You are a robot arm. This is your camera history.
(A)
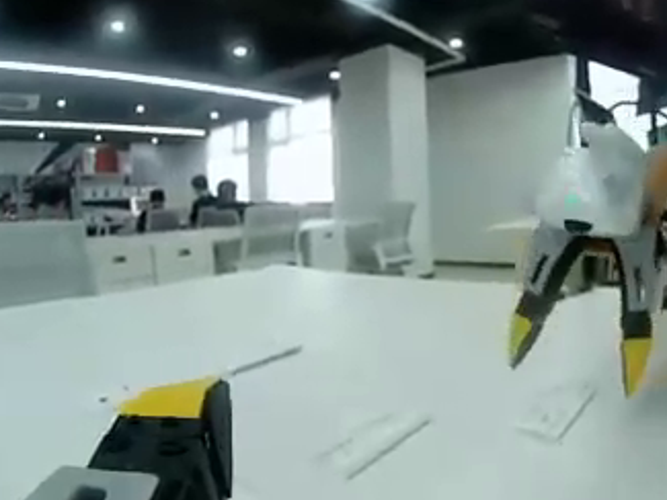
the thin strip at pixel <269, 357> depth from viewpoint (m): 0.54
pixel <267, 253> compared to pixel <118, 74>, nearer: pixel <267, 253>
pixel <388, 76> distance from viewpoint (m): 4.38
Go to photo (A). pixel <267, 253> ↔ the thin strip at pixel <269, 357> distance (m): 2.00
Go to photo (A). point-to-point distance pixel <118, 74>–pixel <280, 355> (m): 5.31
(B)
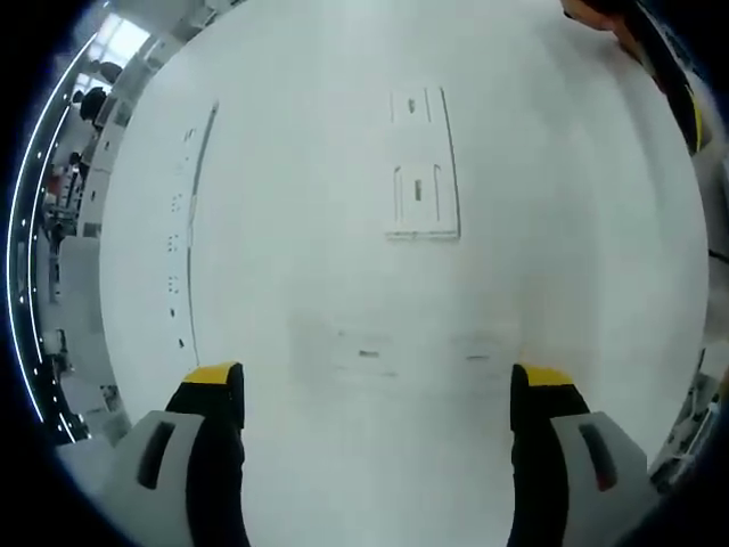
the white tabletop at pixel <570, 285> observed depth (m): 0.11
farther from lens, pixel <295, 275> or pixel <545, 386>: pixel <295, 275>
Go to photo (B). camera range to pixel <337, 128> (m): 0.15
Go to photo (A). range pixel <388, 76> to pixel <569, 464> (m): 4.61
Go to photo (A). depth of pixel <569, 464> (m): 0.24
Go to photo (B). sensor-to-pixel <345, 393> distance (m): 0.15
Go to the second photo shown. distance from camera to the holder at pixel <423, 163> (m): 0.14
